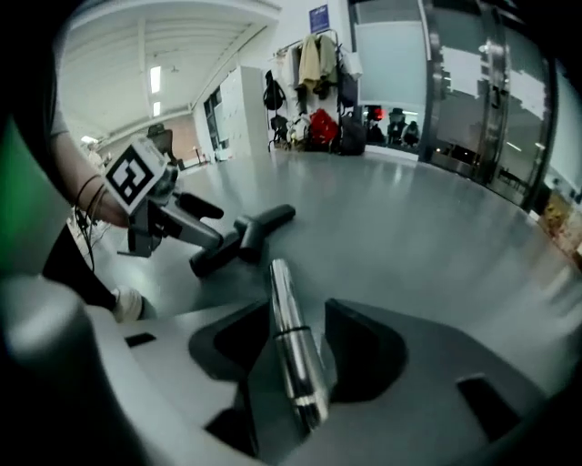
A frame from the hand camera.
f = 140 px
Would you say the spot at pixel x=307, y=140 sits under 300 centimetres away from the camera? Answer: Yes.
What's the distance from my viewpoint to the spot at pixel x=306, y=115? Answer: From the lens, the spot at pixel x=306, y=115 is about 151 centimetres away.
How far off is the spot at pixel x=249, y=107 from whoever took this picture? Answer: The picture puts the spot at pixel x=249, y=107 at a depth of 177 centimetres.
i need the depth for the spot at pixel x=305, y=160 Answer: In camera coordinates, the spot at pixel x=305, y=160 has a depth of 110 centimetres.
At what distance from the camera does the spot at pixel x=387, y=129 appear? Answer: The estimated depth of the spot at pixel x=387, y=129 from the camera is 135 centimetres.
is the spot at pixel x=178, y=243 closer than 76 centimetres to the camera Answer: Yes.
